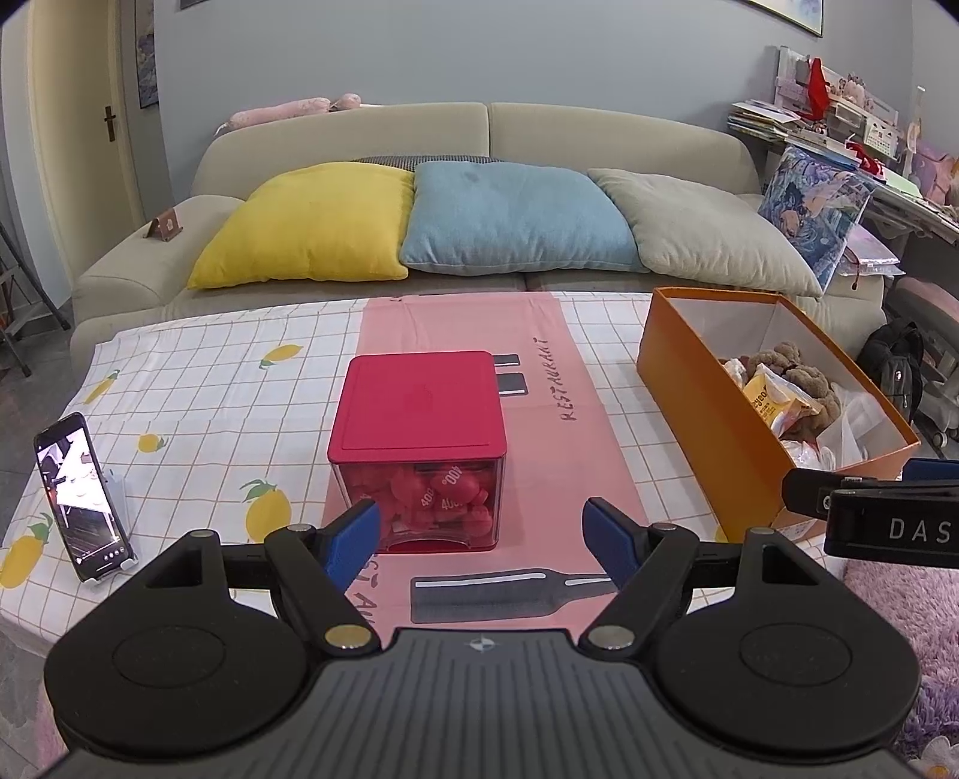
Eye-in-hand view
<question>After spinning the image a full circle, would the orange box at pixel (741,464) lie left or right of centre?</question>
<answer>right</answer>
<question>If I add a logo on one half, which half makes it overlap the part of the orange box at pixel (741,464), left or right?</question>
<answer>right</answer>
